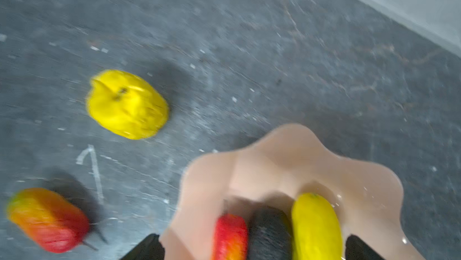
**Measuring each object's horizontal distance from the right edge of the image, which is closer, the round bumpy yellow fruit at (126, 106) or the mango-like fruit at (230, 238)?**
The mango-like fruit

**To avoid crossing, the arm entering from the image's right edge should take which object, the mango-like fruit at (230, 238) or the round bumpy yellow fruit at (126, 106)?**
The mango-like fruit

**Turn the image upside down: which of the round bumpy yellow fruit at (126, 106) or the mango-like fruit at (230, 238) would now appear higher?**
The mango-like fruit

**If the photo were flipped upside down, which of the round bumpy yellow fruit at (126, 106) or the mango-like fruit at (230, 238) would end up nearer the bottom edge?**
The round bumpy yellow fruit

